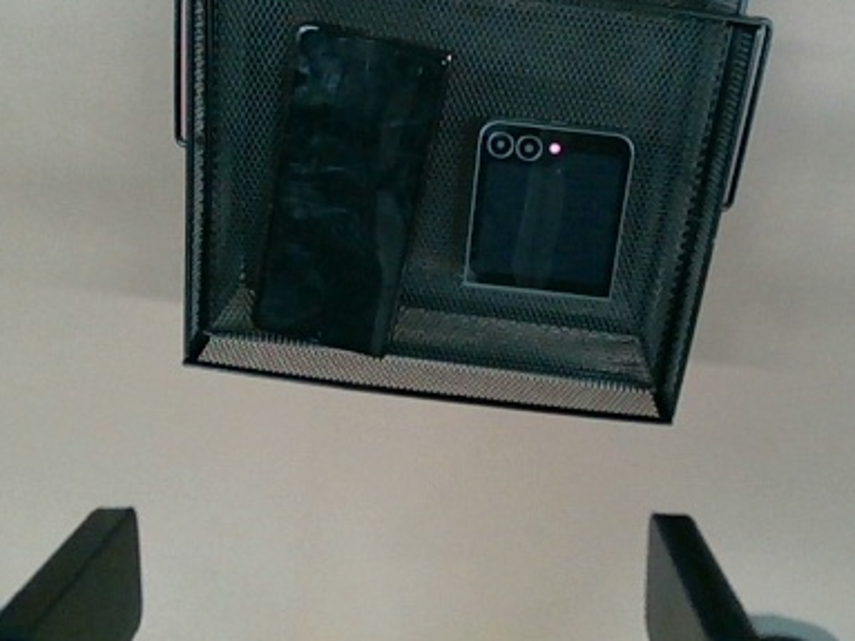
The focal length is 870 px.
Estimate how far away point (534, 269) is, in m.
0.414
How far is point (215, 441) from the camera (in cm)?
62.1
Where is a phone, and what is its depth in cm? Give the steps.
Location: (367, 94)
Edge pixels: (315, 341), (375, 39)
Span in the image = sqrt((375 - 315)**2 + (341 - 39)**2) = 308 px
Actual span ~ 15.4 cm
Depth = focal length * actual span / span in the image = 870 * 15.4 / 308 = 43.5 cm
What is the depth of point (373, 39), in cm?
39.2
